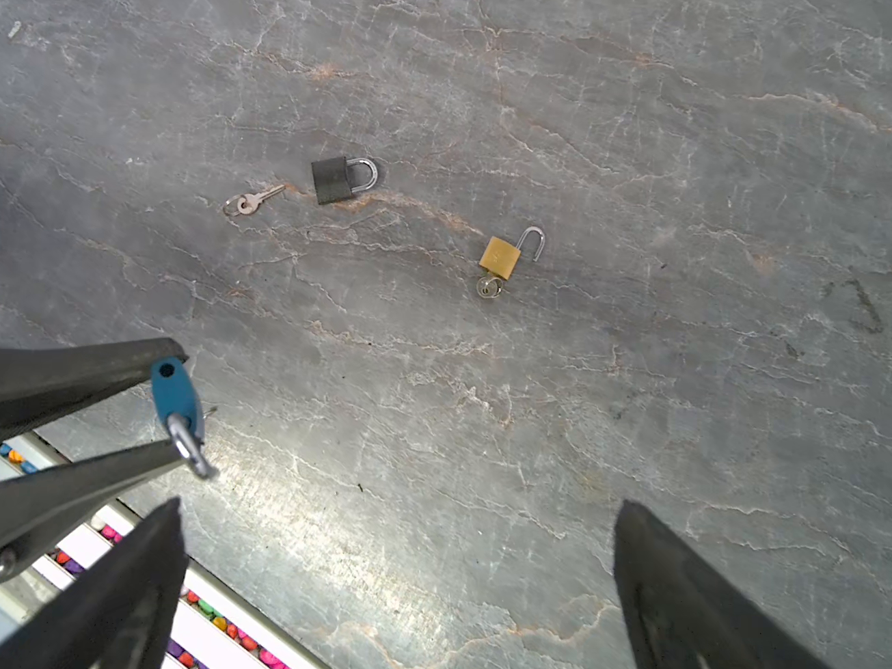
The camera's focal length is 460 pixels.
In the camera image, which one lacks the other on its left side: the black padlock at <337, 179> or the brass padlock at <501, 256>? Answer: the black padlock
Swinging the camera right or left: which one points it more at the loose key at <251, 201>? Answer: left
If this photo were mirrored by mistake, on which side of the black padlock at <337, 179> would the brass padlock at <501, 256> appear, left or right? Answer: left
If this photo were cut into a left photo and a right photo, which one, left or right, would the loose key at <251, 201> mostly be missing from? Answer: right
